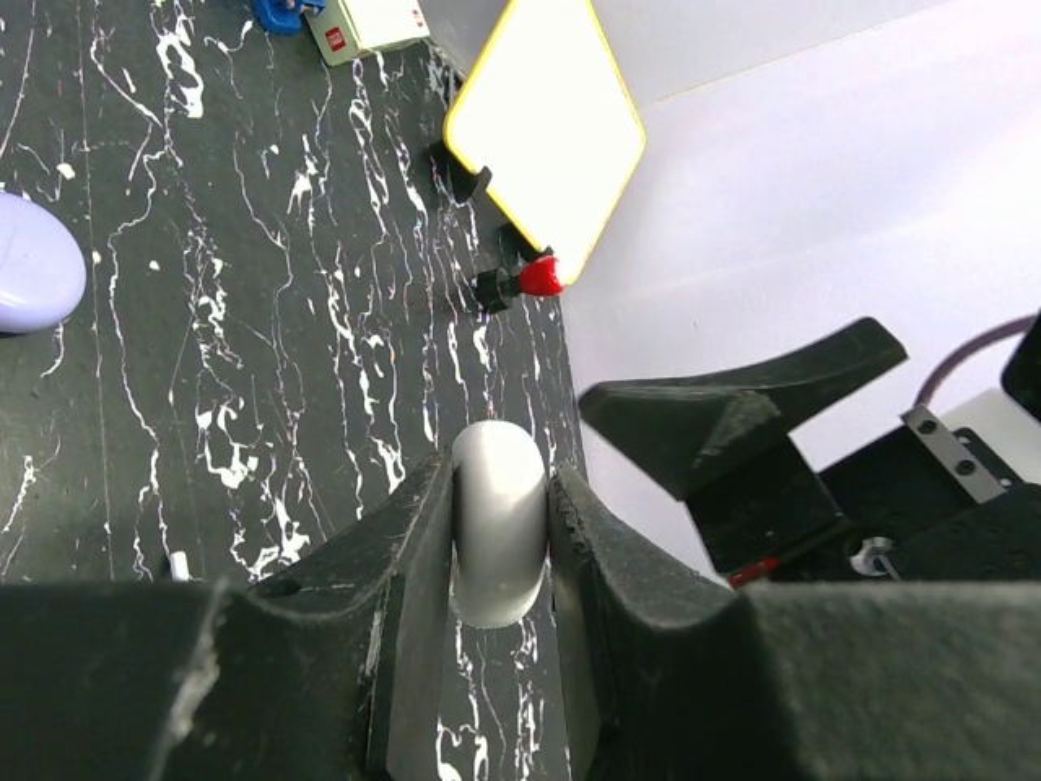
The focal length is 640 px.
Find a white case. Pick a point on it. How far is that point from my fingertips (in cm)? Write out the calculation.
Where the fingertips would meet: at (500, 475), depth: about 14.9 cm
White case: at (496, 545), depth: about 13.2 cm
Ahead = object depth - fingertip depth = 13.2 - 14.9 = -1.7 cm
Right of the fingertips: about -0.1 cm
Down from the fingertips: about 1.2 cm
Total distance = sqrt(ahead^2 + right^2 + down^2) = sqrt((-1.7)^2 + (-0.1)^2 + 1.2^2) = 2.1 cm
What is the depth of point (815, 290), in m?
0.715
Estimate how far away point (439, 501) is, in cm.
12.3
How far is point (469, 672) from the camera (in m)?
0.463
